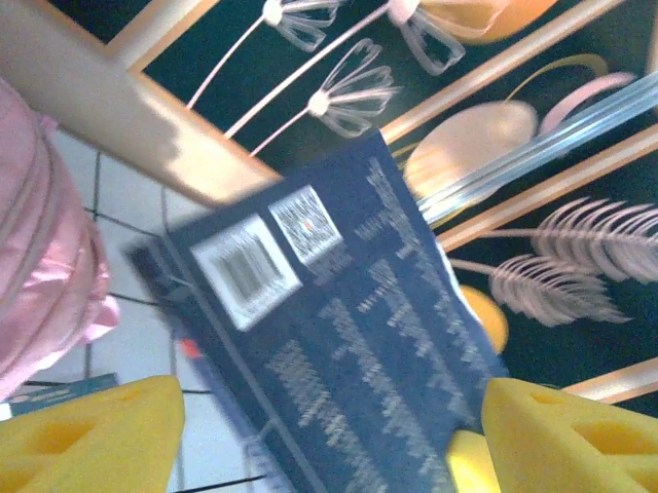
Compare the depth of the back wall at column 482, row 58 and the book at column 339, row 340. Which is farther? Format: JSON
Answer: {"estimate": "back wall"}
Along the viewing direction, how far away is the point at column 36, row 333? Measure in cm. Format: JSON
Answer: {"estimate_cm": 26.9}
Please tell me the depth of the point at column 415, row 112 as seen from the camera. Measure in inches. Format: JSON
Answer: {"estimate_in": 25.6}
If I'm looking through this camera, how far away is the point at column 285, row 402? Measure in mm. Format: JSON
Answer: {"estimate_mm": 134}
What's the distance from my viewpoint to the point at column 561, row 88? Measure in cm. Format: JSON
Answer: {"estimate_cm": 68.7}
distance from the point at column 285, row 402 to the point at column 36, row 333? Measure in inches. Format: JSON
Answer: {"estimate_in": 8.9}
